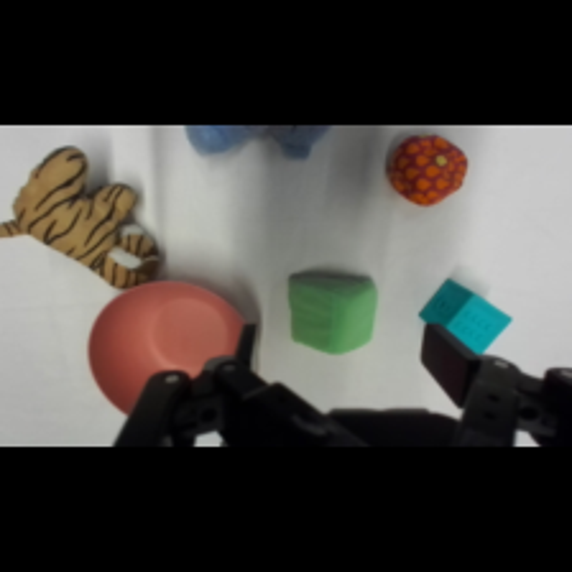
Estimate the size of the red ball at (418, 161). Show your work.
Real size ~ 6.5 cm
Edges: (400, 143), (451, 193)
Apparent size = sqrt((451 - 400)**2 + (193 - 143)**2) = 71 px
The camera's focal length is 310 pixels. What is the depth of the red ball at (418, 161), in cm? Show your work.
Depth = focal length * real size / apparent size = 310 * 6.5 / 71 = 28.4 cm
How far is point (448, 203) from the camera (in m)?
0.333
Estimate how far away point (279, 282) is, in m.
0.354
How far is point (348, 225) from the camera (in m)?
0.337
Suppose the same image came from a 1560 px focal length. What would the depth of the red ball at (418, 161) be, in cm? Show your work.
Depth = focal length * real size / apparent size = 1560 * 6.5 / 71 = 142.8 cm
